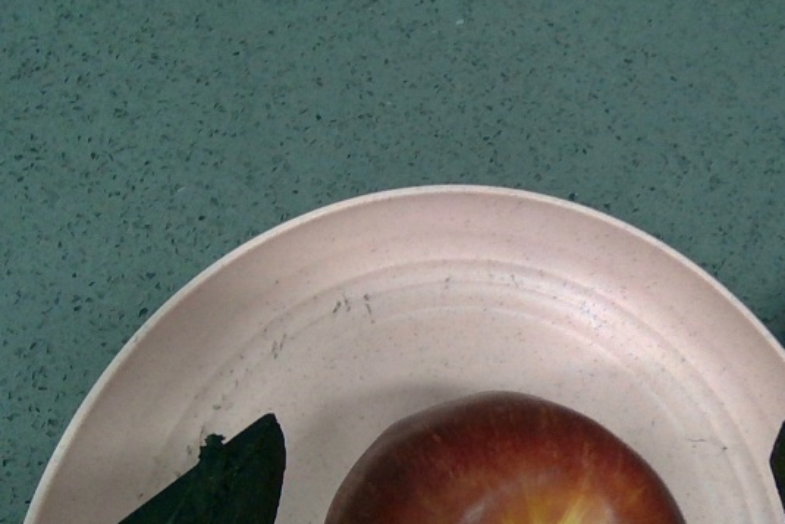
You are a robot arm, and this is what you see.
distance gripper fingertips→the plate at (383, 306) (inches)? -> Estimated at 3.8 inches.
